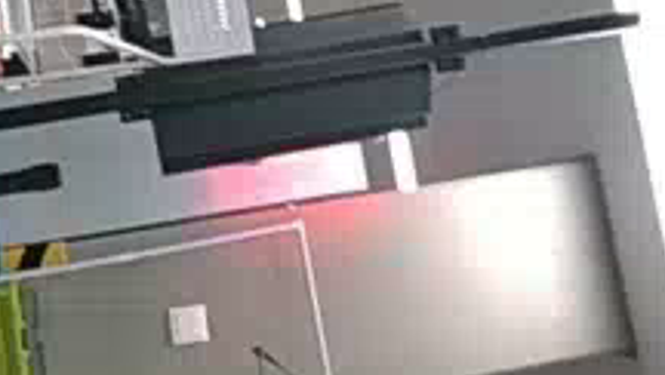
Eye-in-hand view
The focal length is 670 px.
How far from the camera would you say the spot at (x=112, y=192) is?
Answer:
About 2.26 meters from the camera.
How far away from the viewer does the spot at (x=13, y=185) sit?
Answer:
Close to 1.70 meters.
Camera-to-spot at (x=297, y=256) range?
Answer:
It's 2.34 meters away.
Report the point-to-point distance between the spot at (x=586, y=311) and the spot at (x=297, y=256).
Answer:
My estimate is 1.05 meters.
what's the real distance the spot at (x=13, y=185) to the spot at (x=112, y=192)
Answer:
roughly 0.57 meters
For the log: distance between the spot at (x=515, y=284) and the spot at (x=260, y=247)?
Answer:
I'd say 0.92 meters.
